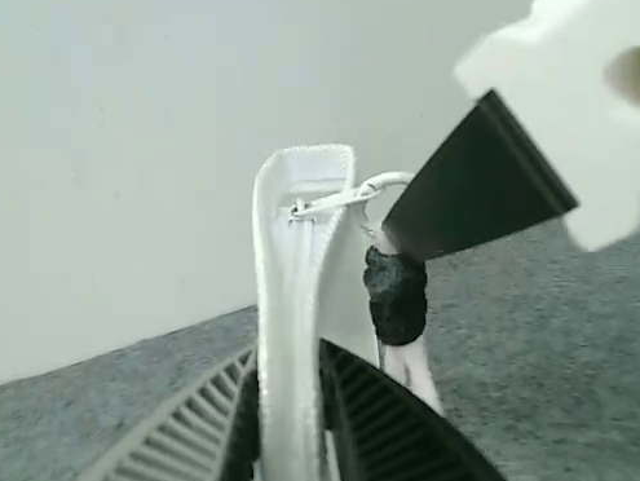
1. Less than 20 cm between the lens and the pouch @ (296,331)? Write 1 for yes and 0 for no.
1
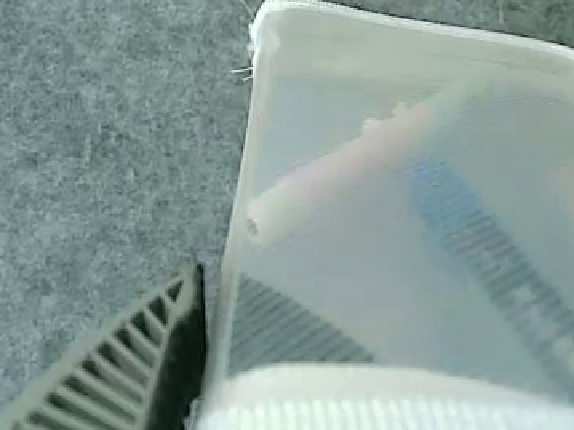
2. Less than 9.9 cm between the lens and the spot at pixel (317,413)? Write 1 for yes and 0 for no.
1
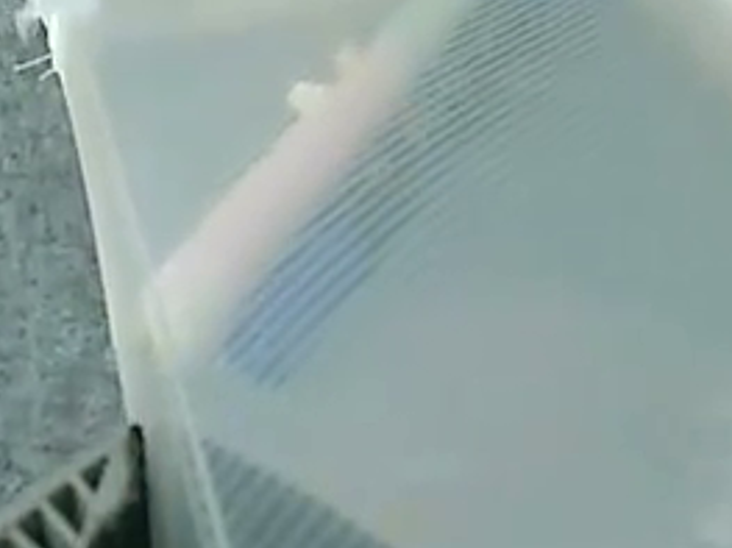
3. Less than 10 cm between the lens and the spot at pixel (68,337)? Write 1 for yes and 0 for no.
0
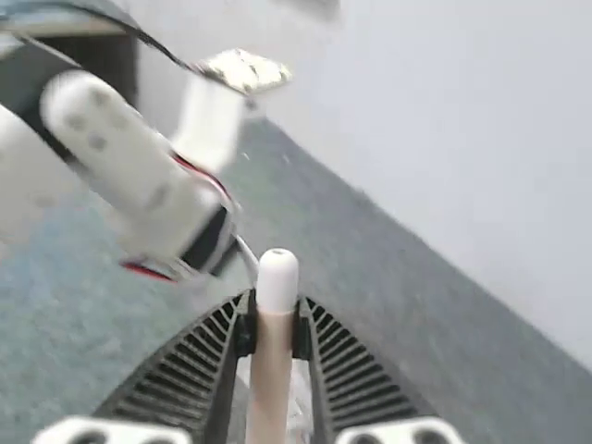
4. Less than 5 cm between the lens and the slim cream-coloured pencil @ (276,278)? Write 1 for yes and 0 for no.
0
